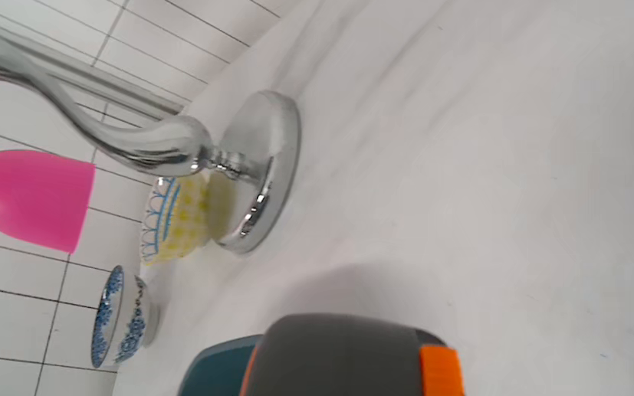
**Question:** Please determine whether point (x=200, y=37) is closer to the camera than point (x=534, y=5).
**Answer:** no

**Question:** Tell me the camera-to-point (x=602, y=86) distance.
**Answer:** around 22.5 cm

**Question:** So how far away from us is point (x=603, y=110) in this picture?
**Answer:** around 22.1 cm

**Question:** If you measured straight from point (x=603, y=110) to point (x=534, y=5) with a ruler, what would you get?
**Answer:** around 7.8 cm

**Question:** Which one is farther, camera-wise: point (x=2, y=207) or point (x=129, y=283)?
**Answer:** point (x=129, y=283)

